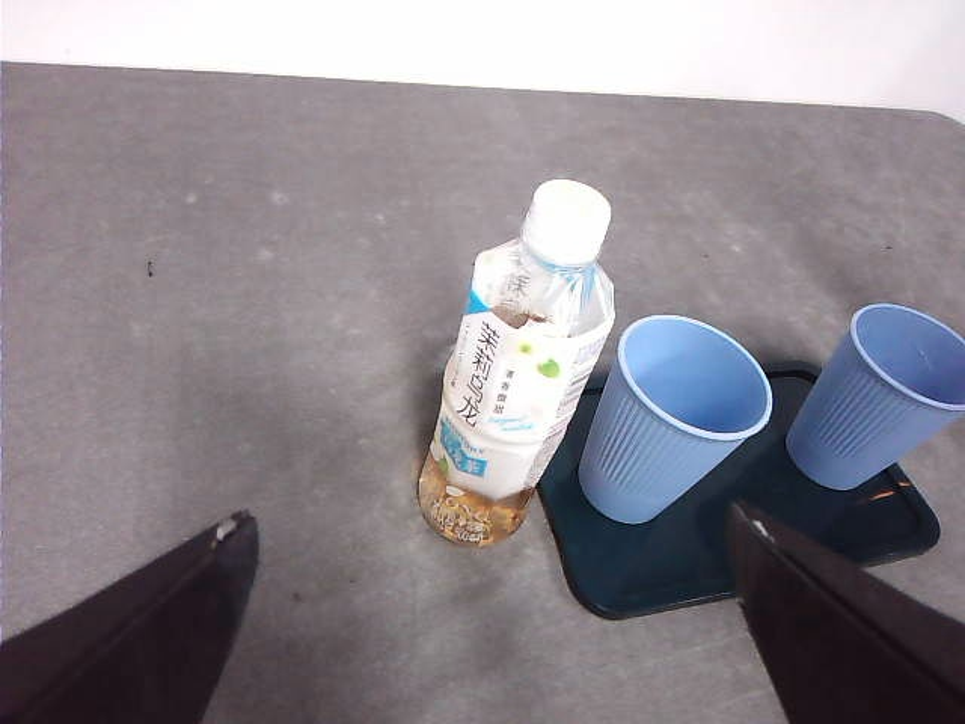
where is the bottle relative to the camera? answer as x, y, z in mm, using x forward, y right, z down.
Answer:
[263, 17, -16]
